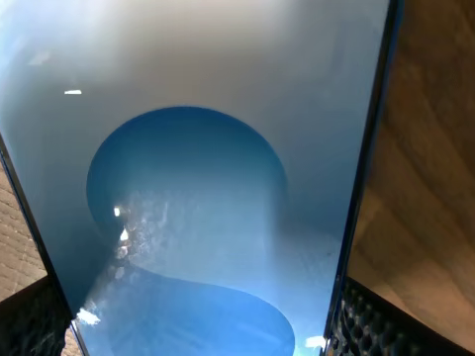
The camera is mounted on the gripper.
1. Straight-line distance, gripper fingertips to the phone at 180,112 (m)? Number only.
0.057
